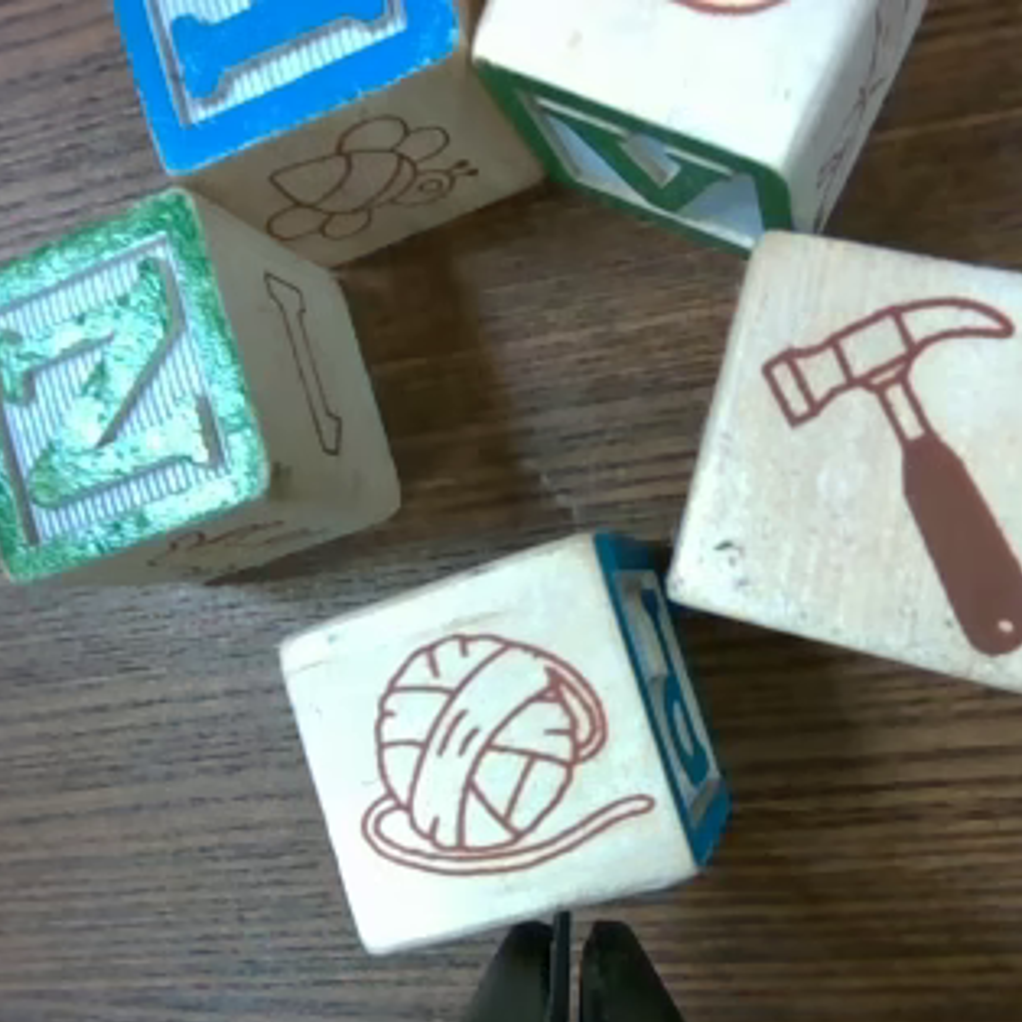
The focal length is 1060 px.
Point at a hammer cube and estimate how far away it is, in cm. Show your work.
Location: (925, 375)
Endpoints: (855, 650), (957, 266)
Apparent size = √((957 - 855)² + (650 - 266)²) = 397 px
Physical size ≈ 3.0 cm
Depth = focal length · physical size / apparent size = 1060 · 3.0 / 397 = 8.0 cm
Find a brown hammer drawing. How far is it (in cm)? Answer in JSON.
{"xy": [860, 359], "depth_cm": 8.0}
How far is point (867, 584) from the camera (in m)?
0.080
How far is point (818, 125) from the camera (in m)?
0.083
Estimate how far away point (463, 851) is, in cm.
8.8
